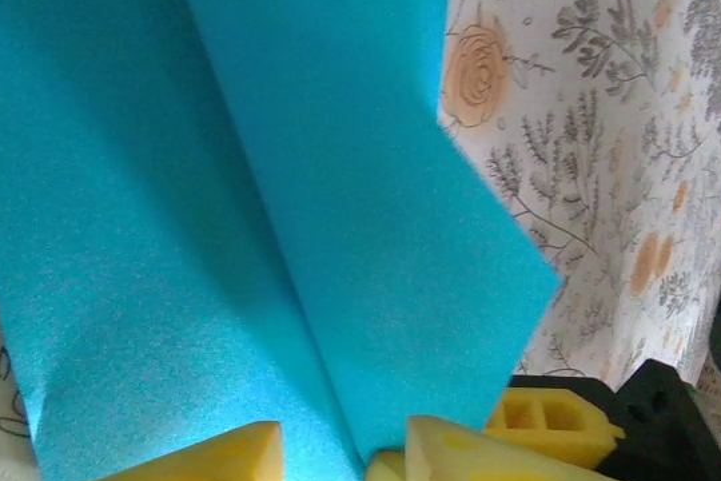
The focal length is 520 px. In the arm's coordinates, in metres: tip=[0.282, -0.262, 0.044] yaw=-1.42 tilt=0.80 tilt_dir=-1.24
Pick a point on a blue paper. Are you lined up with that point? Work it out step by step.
Blue paper: at (166, 322)
Spot straight below the gripper: (267, 393)
Offset right in the image ≈ -0.019 m
Offset up in the image ≈ 0.023 m
Image right, in the arm's axes = (cos(yaw), sin(yaw)) = (cos(-1.42), sin(-1.42)) = (0.150, -0.989)
Image up, in the arm's axes = (-sin(yaw), cos(yaw)) = (0.989, 0.150)
Move = offset right × image right + offset up × image up = -0.019 × (0.150, -0.989) + 0.023 × (0.989, 0.150) = (0.020, 0.022) m
New position = tip + move = (0.282, -0.262) + (0.020, 0.022) = (0.302, -0.240) m
Distance to move = √(0.020² + 0.022²) = 0.030 m
Lined up (within 0.02 m)? 0.030 ≥ 0.02, so no
